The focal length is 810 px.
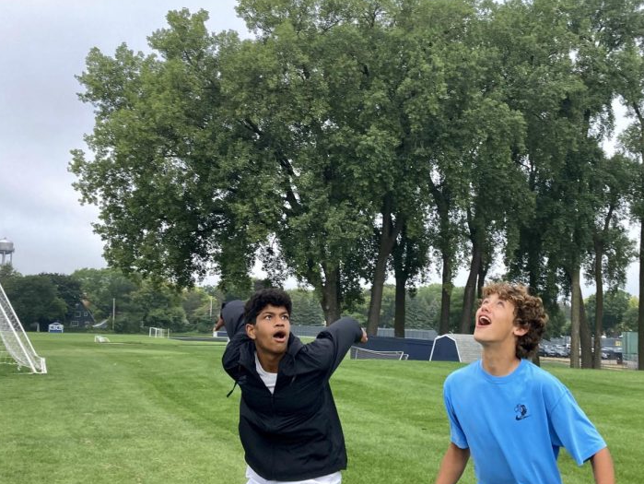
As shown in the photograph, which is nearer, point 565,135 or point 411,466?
point 411,466

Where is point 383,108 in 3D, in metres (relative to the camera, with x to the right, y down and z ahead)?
(3.02, -6.55, 39.10)

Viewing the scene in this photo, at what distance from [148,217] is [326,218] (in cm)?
920

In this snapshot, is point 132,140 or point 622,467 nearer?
point 622,467

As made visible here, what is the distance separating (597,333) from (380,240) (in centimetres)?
1354

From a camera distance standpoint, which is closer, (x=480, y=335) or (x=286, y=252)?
(x=480, y=335)

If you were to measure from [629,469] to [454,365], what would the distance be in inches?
815

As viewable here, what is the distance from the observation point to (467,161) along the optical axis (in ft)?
129

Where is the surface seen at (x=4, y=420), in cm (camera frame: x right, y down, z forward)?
(-576, 324, 1550)

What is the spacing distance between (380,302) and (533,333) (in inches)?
1513

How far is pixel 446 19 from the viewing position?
135 ft

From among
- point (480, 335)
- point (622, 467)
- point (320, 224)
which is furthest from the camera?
point (320, 224)

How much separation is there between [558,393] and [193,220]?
122ft

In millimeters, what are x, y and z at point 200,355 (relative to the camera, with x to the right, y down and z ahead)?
(-4877, 4560, 33564)

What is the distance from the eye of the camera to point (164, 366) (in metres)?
27.0

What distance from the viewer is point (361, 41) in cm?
3918

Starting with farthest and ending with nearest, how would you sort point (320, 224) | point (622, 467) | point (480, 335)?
point (320, 224) > point (622, 467) > point (480, 335)

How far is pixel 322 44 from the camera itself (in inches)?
1533

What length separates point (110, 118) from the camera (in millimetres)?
41575

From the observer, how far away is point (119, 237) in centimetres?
4123

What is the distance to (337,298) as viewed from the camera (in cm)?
4351

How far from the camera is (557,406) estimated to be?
3.89 m

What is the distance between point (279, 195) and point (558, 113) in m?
16.1
